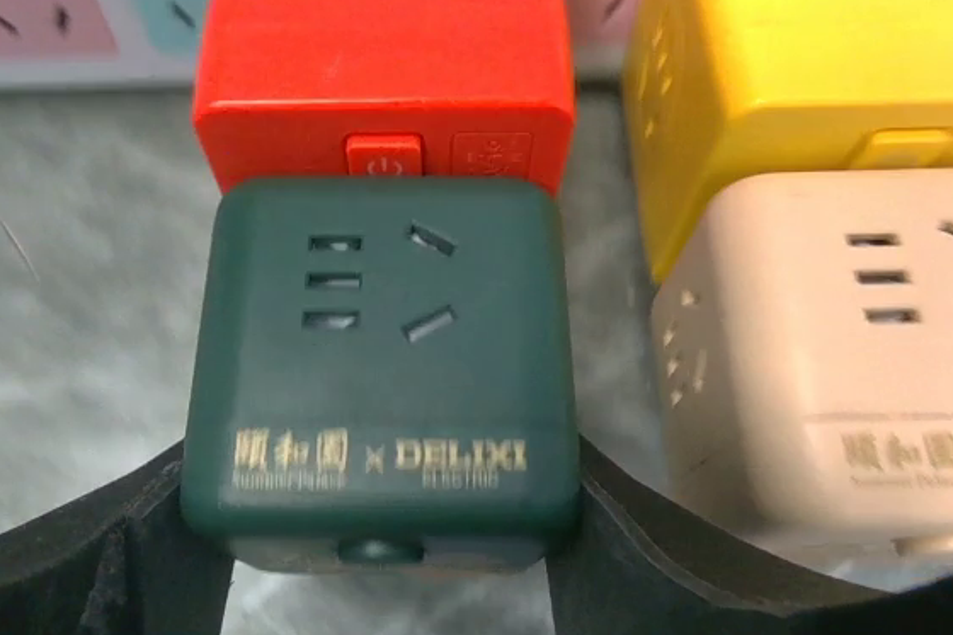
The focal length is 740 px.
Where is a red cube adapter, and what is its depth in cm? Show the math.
Position in the image: (388, 46)
Edges: (200, 62), (571, 64)
Size in the image = sqrt((571 - 200)^2 + (64 - 62)^2) = 371 px
Physical size: about 5.5 cm
Distance from the camera = focal length * physical size / size in the image = 740 * 5.5 / 371 = 11.0 cm
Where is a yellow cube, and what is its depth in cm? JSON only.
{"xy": [834, 51], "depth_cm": 11.4}
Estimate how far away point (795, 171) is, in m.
0.123
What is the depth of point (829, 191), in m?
0.120
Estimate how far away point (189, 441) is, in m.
0.101
